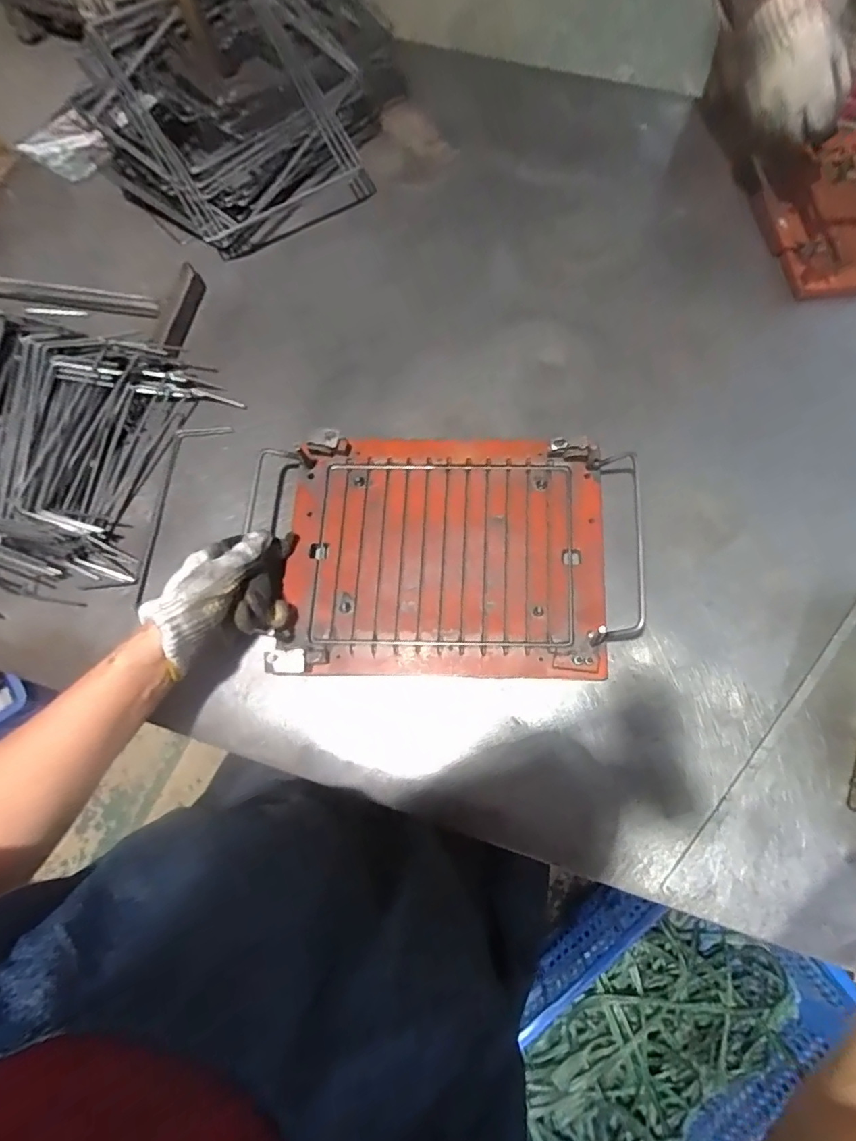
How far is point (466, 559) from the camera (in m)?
0.49
